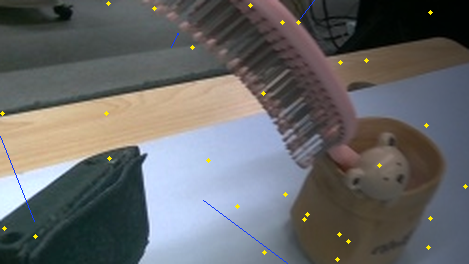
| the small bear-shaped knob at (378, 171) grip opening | 1 in. |
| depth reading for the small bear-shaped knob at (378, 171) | 8 in. |
